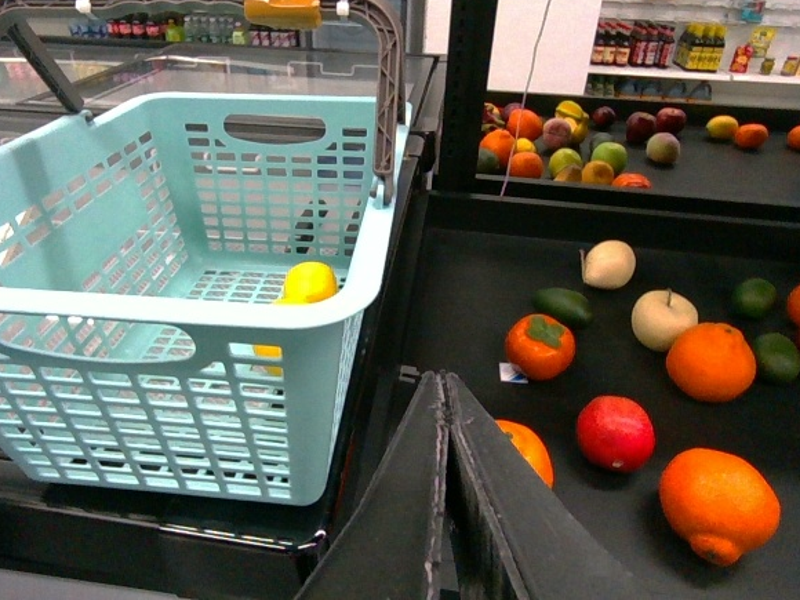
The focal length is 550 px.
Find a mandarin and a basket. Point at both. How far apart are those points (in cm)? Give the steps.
Mandarin: pixel (709, 362), depth ≈ 64.9 cm
Basket: pixel (135, 235), depth ≈ 50.5 cm
Difference in the image plane ≈ 63.1 cm
Depth difference = 64.9 - 50.5 = 14.4 cm
Total distance = √(difference in the image plane² + depth difference²) = √(63.1² + 14.4²) = 64.7 cm
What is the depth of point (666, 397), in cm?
67.0
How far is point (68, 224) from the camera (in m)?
0.419
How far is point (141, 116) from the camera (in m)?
0.522
